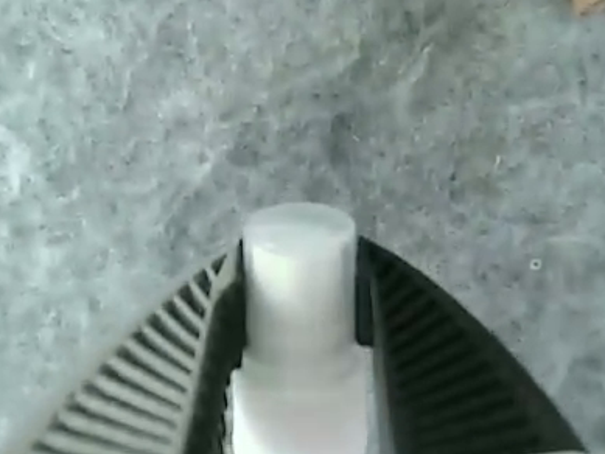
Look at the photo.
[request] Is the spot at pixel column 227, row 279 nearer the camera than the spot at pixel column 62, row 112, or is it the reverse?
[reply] The spot at pixel column 227, row 279
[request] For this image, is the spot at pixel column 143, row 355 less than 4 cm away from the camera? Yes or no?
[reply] No
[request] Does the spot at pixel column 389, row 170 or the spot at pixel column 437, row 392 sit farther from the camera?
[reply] The spot at pixel column 389, row 170
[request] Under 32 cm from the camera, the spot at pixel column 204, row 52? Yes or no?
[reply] Yes
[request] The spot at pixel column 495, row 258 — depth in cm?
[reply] 15.6 cm
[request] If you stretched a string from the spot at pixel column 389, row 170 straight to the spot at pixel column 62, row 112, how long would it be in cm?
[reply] 7.4 cm
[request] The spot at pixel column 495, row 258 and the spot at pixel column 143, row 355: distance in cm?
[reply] 8.5 cm
